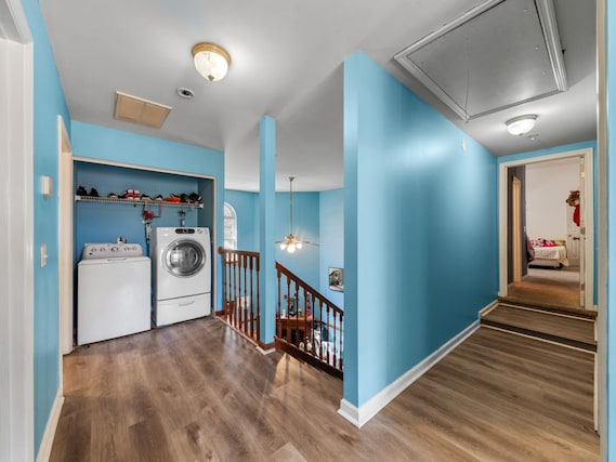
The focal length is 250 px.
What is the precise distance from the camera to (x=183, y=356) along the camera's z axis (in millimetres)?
2351

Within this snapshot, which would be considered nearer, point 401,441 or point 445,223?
point 401,441

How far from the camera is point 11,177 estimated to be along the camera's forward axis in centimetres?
98

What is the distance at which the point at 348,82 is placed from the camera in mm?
1679

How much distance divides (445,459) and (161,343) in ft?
8.66

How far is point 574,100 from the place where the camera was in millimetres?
2333

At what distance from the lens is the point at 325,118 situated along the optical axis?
2.64 meters

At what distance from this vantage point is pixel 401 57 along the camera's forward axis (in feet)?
5.50

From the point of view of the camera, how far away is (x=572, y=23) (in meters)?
1.46

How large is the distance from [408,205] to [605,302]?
150 centimetres

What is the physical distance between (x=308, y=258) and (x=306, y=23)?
6837 mm

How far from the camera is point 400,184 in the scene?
1963 mm

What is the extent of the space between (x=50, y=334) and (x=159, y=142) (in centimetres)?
243

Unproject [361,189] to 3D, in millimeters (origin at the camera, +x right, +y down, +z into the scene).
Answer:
(339, -268, 1622)

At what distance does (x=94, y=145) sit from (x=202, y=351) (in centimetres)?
256

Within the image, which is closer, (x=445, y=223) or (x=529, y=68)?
(x=529, y=68)

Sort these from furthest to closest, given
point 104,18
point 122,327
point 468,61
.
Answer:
point 122,327 → point 468,61 → point 104,18

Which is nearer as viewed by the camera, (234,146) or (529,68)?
(529,68)

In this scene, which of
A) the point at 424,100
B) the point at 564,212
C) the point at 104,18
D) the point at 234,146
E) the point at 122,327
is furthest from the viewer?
the point at 564,212

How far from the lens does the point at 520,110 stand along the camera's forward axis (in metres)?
2.53

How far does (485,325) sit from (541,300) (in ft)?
3.95

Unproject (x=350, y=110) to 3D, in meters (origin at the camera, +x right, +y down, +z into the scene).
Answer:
(0.27, -0.80, 1.65)

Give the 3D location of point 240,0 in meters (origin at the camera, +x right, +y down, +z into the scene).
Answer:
(-0.35, -1.19, 1.26)
